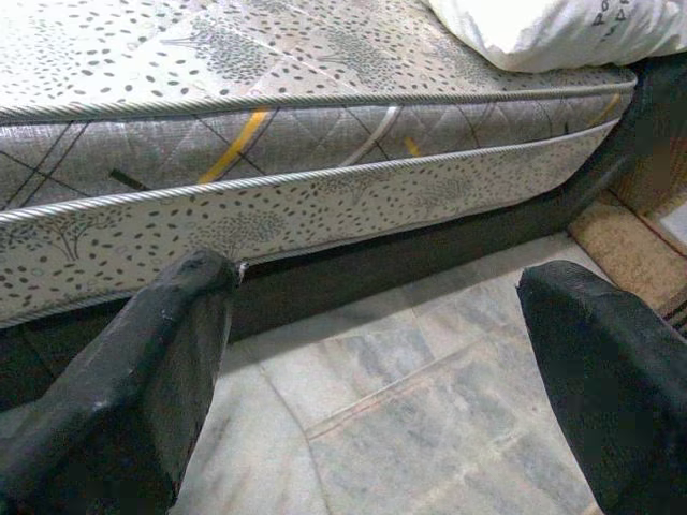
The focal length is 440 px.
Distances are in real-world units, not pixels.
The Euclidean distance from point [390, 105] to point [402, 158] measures 69 mm.
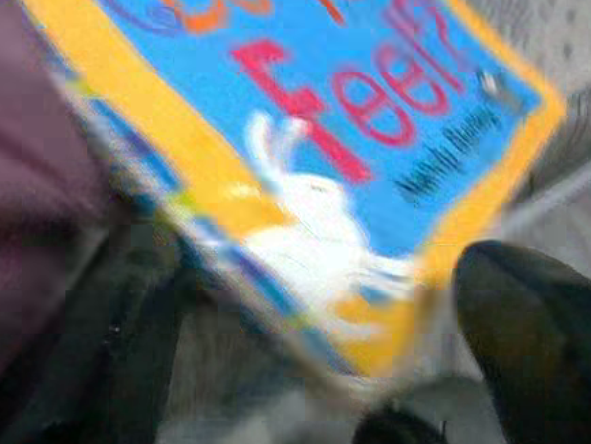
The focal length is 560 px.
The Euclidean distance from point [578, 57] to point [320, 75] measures 155 mm.
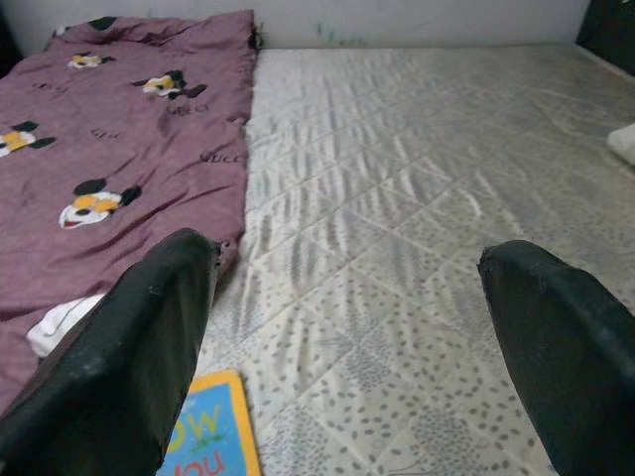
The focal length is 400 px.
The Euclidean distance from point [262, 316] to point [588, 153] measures 751 mm.
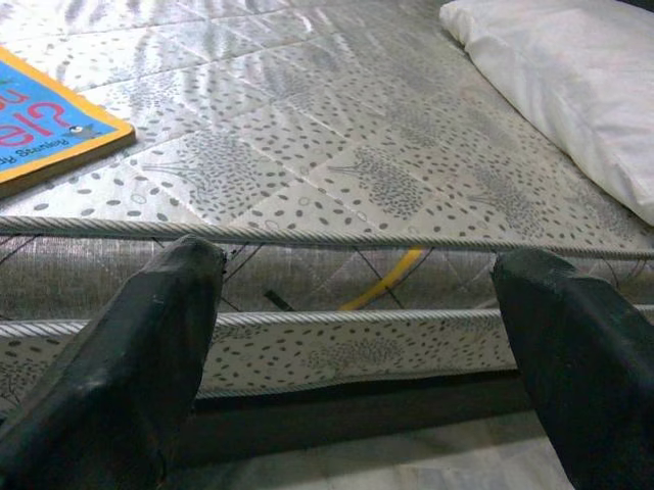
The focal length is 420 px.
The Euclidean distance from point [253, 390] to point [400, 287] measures 194 mm.
